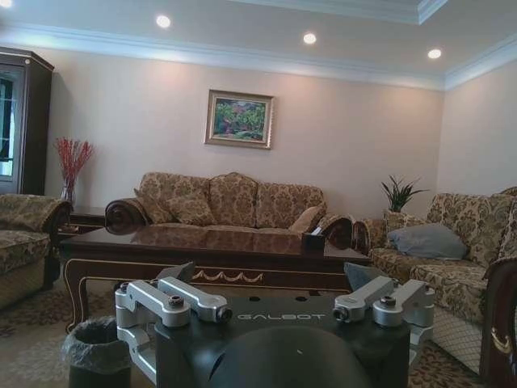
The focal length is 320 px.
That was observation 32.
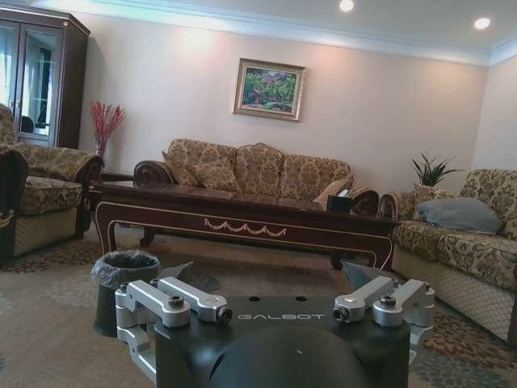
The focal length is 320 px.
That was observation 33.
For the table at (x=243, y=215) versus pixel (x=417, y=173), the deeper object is pixel (x=417, y=173).
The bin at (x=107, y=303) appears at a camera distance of one hundred eighteen centimetres.
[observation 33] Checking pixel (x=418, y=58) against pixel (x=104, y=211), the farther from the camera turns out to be pixel (x=418, y=58).
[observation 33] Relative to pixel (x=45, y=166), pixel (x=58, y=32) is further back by one hundred three centimetres.
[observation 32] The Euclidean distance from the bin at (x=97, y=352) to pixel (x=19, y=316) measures one hundred fourteen centimetres.
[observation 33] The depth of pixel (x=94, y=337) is one hundred seventeen centimetres.
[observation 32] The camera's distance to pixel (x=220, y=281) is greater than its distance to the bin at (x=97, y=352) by sixty-six centimetres.
